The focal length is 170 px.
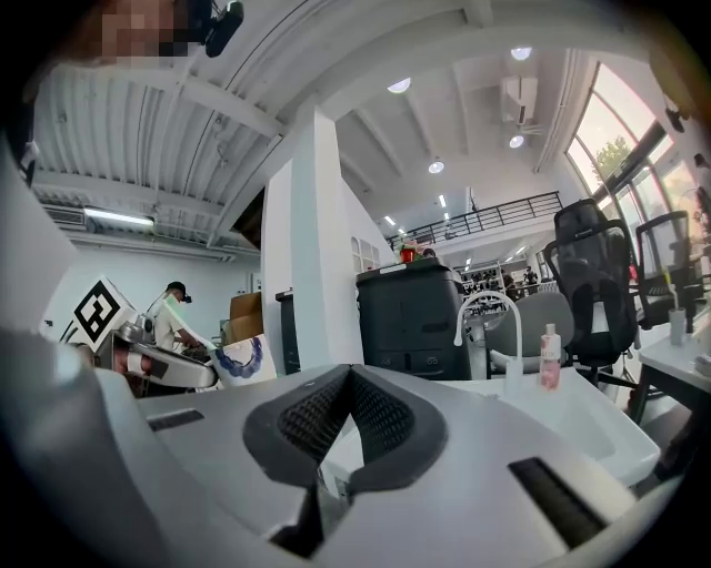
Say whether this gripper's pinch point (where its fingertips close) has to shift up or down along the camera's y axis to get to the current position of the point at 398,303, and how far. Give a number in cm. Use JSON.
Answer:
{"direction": "down", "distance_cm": 5.9}

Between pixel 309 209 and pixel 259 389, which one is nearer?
pixel 259 389

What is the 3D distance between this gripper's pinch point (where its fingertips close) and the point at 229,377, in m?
0.16

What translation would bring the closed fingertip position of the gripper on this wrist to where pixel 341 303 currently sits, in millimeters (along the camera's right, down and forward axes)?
(-51, 51, 662)

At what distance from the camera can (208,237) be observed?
113.49 inches

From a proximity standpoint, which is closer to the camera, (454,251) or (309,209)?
(309,209)

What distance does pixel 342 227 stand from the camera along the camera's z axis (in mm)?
897

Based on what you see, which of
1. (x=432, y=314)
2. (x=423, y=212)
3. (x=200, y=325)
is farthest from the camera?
(x=423, y=212)

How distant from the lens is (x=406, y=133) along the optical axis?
3775 millimetres

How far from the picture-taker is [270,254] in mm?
1556

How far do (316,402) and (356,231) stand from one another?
8.652 feet

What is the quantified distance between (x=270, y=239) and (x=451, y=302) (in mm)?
1662

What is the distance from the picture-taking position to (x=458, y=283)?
0.80 metres

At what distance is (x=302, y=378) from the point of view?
80 mm

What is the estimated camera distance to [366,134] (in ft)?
12.66

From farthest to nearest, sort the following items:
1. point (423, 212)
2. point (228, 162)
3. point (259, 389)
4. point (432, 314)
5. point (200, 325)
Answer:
point (423, 212) > point (200, 325) > point (228, 162) > point (432, 314) > point (259, 389)

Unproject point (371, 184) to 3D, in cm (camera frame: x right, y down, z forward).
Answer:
(65.6, -362.8, 576.8)

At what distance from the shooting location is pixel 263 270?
150.1 centimetres

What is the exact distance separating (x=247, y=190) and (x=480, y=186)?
6.76 meters

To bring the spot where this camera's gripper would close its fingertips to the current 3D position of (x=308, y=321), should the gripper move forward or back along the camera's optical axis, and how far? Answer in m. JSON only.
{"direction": "forward", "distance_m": 0.614}

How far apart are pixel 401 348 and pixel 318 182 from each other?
94.7 cm

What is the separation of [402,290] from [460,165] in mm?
6452

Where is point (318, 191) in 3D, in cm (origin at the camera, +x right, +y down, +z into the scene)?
(-18.0, -45.2, 77.4)

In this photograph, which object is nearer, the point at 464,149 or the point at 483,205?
the point at 464,149

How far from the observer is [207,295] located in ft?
10.04

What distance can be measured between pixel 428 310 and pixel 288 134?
1.79m

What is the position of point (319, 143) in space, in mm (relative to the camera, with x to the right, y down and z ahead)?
(-215, -854, 856)
